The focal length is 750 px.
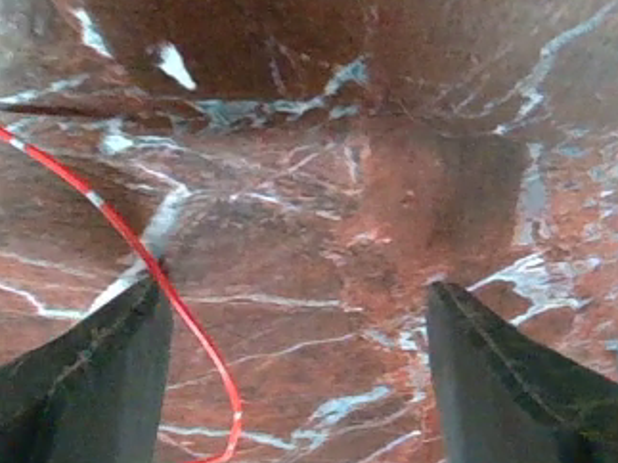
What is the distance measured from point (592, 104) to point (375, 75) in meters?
0.043

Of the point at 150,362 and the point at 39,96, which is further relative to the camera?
the point at 150,362

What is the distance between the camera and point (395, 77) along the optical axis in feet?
0.404

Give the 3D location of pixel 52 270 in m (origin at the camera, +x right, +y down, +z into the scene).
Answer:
(-0.049, 0.007, 0.144)

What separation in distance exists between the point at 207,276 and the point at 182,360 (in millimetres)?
30

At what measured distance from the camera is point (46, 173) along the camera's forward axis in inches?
4.94

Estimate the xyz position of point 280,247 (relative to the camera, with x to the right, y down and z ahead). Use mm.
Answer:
(-6, 3, 150)

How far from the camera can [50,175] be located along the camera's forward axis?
12.6 centimetres

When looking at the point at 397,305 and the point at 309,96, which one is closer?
the point at 309,96

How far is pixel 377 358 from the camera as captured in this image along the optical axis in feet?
0.616

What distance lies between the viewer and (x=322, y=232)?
0.489ft

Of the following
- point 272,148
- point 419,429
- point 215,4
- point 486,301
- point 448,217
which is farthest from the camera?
point 419,429

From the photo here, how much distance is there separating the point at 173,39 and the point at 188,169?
26 millimetres

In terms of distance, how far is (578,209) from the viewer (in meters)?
0.157

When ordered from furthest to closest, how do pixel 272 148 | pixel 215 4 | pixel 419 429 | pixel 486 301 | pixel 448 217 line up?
pixel 419 429, pixel 486 301, pixel 448 217, pixel 272 148, pixel 215 4

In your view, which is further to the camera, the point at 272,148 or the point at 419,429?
the point at 419,429

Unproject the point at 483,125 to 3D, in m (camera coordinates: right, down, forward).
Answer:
(0.031, -0.019, 0.135)

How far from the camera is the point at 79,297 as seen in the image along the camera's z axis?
5.94 inches

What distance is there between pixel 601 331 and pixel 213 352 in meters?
0.101

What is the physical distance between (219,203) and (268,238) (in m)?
0.014

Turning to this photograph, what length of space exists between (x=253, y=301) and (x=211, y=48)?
0.212 ft

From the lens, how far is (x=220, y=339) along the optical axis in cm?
17.0

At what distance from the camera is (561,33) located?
0.122 metres
